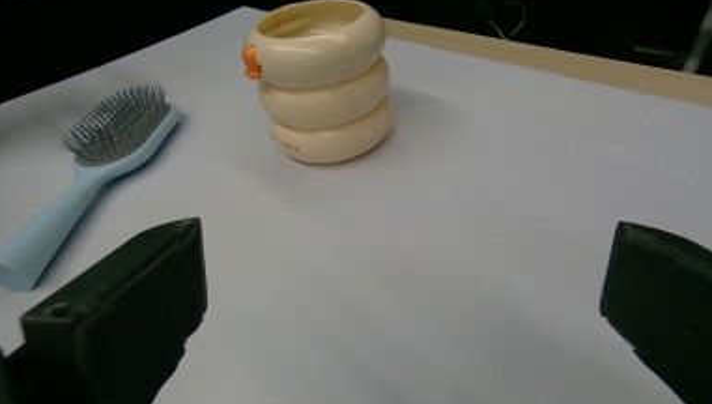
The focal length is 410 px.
Next: the surface at (55, 122) or the surface at (527, 315), which is closer to the camera? Reply in plain English. That's the surface at (527, 315).
How far from the camera would you say the surface at (255, 232) is? Reply in plain English. Looks like 279 mm.
How far away does the surface at (460, 257) sit from the point where this was shot? Reply in plain English. That's 239 mm.
Say which is nearer to the lens: the surface at (316, 285) or the surface at (8, 131). Reply in plain English. The surface at (316, 285) is nearer the lens.
Give me the depth of the surface at (195, 352). Reply in plain English. The depth is 220 mm.
Could you work out the distance between the surface at (460, 257) and the surface at (316, 285)? Reply in plain English. It's about 86 mm.
